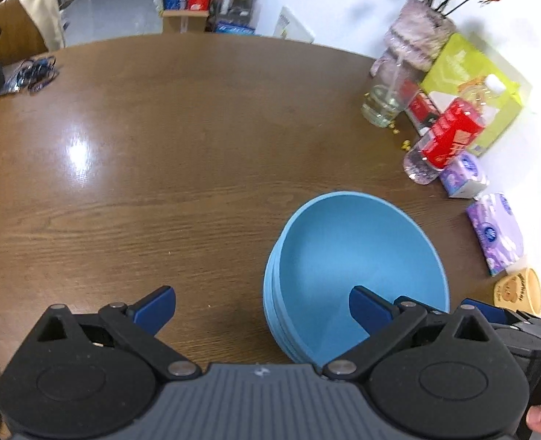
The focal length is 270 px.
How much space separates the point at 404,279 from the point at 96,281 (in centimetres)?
28.9

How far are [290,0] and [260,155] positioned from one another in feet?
4.127

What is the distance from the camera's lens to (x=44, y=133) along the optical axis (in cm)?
27.7

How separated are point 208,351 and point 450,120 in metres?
0.417

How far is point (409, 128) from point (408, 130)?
11 millimetres

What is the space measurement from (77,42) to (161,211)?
2508 mm

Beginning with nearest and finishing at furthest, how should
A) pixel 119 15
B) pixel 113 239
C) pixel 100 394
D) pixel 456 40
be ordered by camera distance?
pixel 100 394 < pixel 113 239 < pixel 456 40 < pixel 119 15

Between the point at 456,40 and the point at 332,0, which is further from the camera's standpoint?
the point at 332,0

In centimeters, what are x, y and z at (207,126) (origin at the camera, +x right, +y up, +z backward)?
(-8.5, 12.6, -35.0)

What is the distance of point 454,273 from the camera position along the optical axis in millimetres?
348

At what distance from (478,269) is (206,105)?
518 millimetres

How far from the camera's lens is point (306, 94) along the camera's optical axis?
0.444 meters

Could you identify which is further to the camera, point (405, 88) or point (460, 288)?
point (405, 88)

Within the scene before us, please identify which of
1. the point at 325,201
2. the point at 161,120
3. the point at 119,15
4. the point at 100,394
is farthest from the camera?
the point at 119,15

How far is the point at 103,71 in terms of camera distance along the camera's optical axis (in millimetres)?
361

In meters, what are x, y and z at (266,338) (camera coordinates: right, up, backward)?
(-0.004, -0.113, -0.244)

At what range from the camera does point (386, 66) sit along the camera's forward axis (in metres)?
0.400

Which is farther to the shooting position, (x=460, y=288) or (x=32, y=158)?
(x=460, y=288)

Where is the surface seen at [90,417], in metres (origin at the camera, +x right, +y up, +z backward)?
(-0.035, -0.039, -0.034)

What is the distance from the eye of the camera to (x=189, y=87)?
1.253ft

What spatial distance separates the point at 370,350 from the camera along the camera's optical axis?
6.6 cm

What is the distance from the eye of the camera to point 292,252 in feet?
0.704

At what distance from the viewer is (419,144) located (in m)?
0.382
